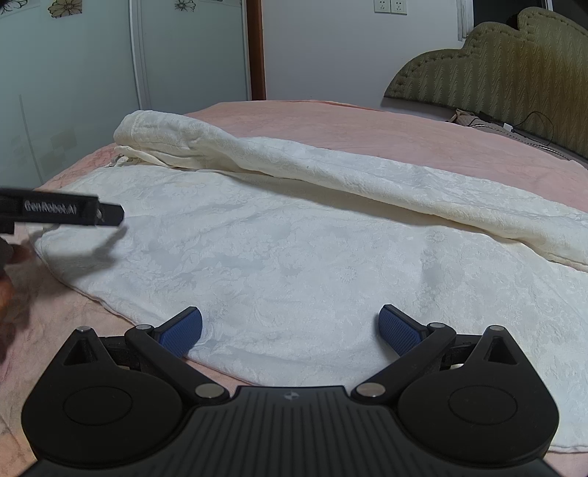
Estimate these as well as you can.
### Looking at this photo, what's the depth of the spot at pixel <199, 354>, in millimeters?
117 millimeters

### Looking at this photo, what's the depth of the spot at pixel <88, 215>, in millimeters?
147 millimeters

### Looking at this photo, what's the depth of the spot at pixel <384, 82>, in millimeters?
1228 millimeters

### Looking at this photo, what's the depth of the spot at pixel <213, 24>, in millimeters?
1009 millimeters

### Looking at this photo, what's the depth of the spot at pixel <466, 375>, in millimeters?
53 millimeters

### Looking at this photo, what's the depth of the spot at pixel <457, 38>, in millimeters?
898 millimeters

